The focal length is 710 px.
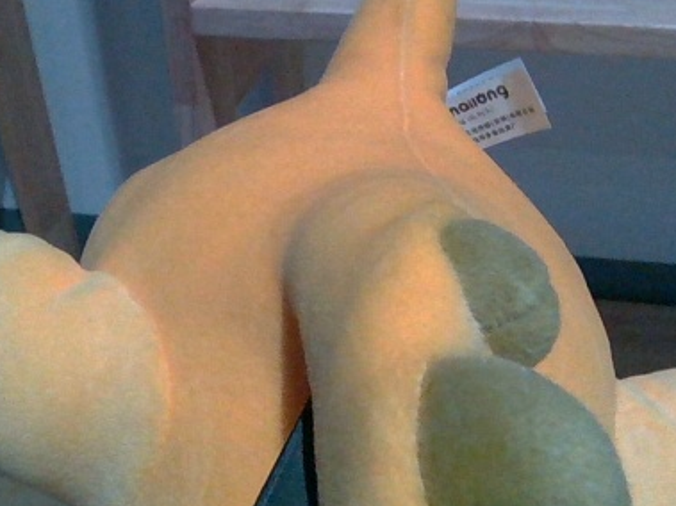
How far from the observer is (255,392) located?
0.11m

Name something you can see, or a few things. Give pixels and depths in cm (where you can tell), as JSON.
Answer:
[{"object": "wooden shelf board", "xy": [550, 4], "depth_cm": 39.0}, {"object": "orange-yellow plush animal", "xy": [336, 307], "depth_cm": 7.5}, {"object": "white tag", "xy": [496, 102]}]

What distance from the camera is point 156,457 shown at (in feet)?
0.39

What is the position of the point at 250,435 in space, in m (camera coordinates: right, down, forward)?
(-0.013, 0.028, 0.110)

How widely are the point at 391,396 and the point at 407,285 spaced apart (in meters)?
0.01

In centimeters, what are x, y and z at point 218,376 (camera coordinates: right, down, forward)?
(-1.9, 2.0, 11.6)

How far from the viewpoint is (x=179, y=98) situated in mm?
443

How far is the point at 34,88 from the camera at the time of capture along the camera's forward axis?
0.69m

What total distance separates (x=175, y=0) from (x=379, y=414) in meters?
0.39

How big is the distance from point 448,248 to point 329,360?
0.053ft

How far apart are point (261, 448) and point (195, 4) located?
1.135 feet

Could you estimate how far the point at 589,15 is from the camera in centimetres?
37.4

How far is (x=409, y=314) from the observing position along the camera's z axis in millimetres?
67

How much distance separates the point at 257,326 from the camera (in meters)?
0.11

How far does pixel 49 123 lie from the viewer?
2.390 ft
